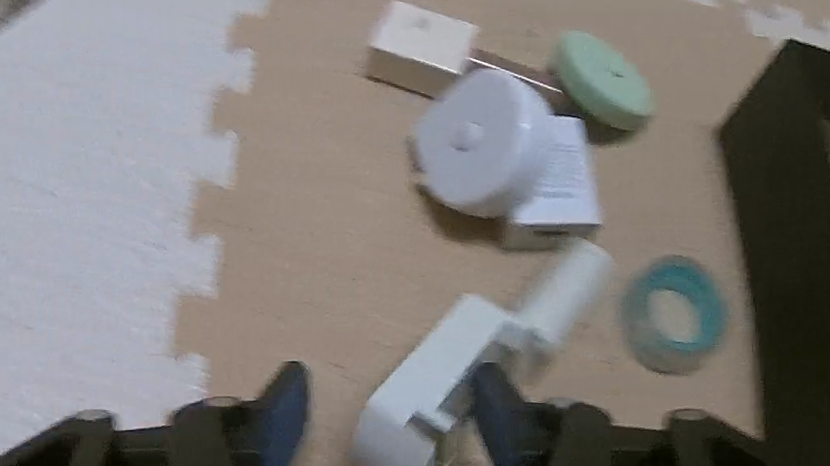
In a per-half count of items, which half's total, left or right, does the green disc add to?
Right
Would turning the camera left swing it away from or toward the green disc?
Away from
